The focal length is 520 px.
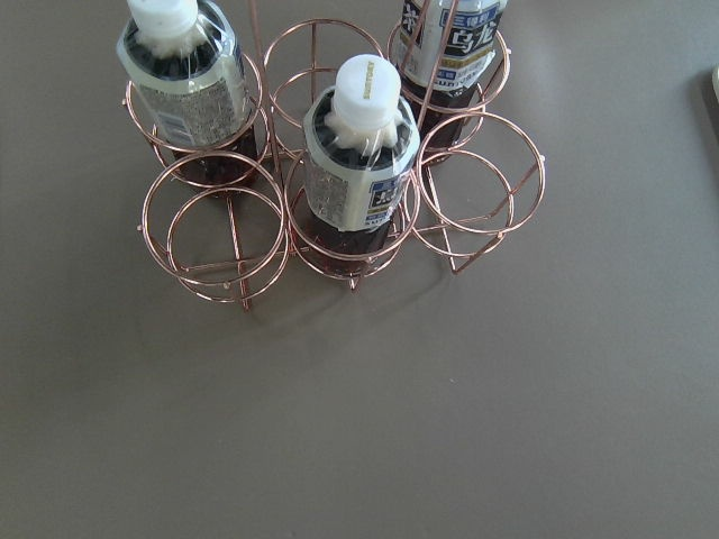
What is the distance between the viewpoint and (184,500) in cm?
38.6

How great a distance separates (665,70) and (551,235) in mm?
222

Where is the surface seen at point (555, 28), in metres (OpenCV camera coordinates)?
(0.194, -0.242, 0.517)

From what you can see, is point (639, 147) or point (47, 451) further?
point (639, 147)

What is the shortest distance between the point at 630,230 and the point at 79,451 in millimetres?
492

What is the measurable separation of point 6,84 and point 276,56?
0.771 ft

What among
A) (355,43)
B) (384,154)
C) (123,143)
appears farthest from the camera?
(355,43)

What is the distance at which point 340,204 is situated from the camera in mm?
298

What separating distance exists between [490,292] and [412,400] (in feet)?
0.371

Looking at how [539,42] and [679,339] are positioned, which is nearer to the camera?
[679,339]

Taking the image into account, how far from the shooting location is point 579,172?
481 mm

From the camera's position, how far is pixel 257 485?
39.3 centimetres

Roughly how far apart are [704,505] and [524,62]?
419 millimetres

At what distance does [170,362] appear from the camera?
1.341 ft

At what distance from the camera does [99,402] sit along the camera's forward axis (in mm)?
397

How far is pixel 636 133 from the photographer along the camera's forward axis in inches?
19.57

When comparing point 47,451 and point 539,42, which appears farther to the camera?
point 539,42

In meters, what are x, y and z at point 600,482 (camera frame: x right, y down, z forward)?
(0.192, 0.168, 0.416)

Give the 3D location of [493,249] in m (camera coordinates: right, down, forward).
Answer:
(0.117, -0.020, 0.456)

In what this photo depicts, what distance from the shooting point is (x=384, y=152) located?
265 millimetres

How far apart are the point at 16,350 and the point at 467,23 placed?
398 millimetres

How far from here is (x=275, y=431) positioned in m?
0.404

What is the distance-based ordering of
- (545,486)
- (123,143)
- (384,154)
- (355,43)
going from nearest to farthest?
(384,154)
(545,486)
(123,143)
(355,43)
